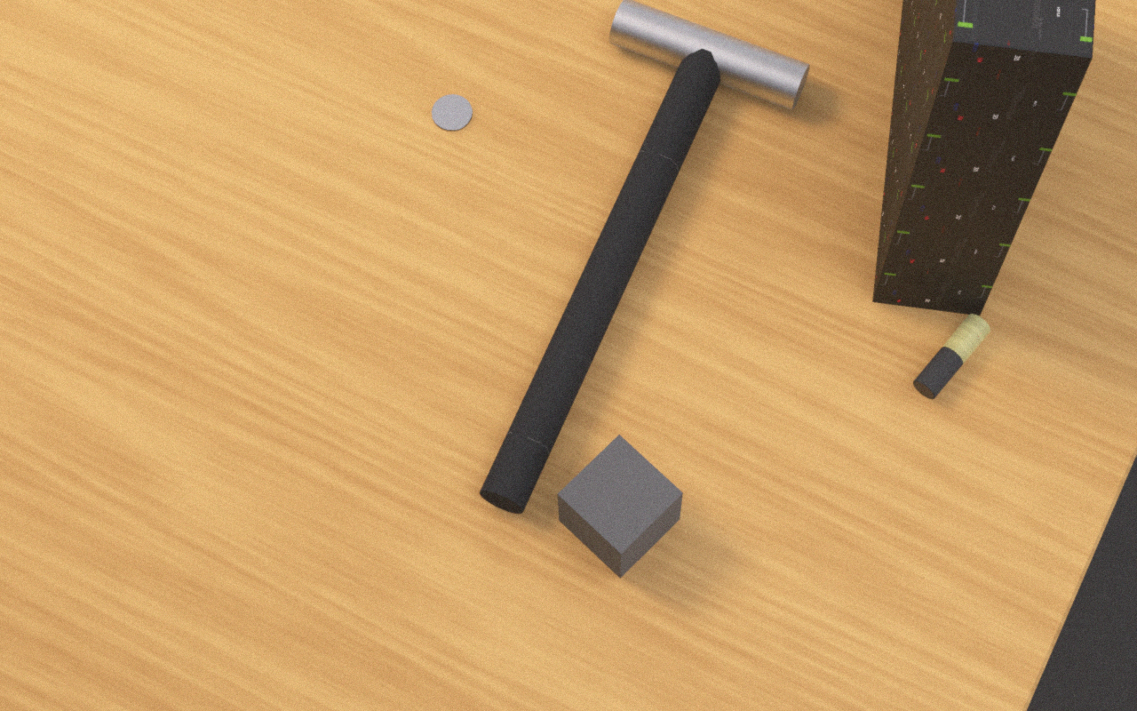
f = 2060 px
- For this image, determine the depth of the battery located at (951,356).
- Around 1081 mm
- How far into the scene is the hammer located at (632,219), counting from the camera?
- Around 1101 mm
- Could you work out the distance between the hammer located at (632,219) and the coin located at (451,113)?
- Around 129 mm
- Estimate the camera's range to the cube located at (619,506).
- Around 1022 mm
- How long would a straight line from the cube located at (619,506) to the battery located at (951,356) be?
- Around 200 mm
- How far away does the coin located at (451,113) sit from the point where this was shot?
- Around 1153 mm
